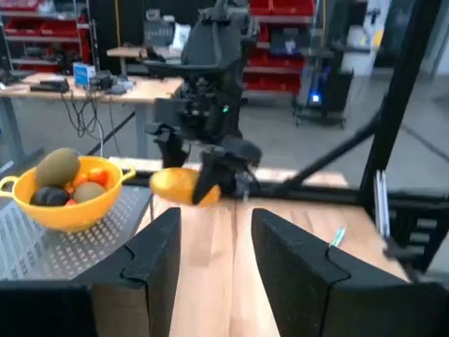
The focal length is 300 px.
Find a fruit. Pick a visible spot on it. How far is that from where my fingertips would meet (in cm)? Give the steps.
Where the fingertips would meet: at (218, 224), depth ≈ 11.0 cm
Fruit: at (58, 168), depth ≈ 45.4 cm
Ahead = object depth − fingertip depth = 45.4 − 11.0 = 34.4 cm
Right of the fingertips ≈ -20.9 cm
Down from the fingertips ≈ -2.4 cm
Distance = √(ahead² + right² + down²) = √(34.4² + (-20.9)² + (-2.4)²) = 40.3 cm
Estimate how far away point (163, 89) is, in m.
2.323
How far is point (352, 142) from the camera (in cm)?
72.4
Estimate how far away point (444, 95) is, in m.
5.051
